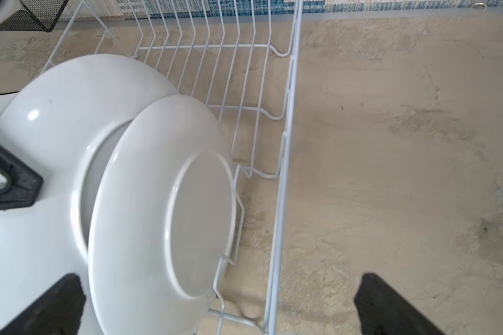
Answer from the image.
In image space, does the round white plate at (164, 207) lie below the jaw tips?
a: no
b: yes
a
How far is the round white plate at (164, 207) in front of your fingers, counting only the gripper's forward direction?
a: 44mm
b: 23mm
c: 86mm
c
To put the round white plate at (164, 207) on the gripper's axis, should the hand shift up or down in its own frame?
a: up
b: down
b
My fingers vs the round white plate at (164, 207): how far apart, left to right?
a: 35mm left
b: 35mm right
a
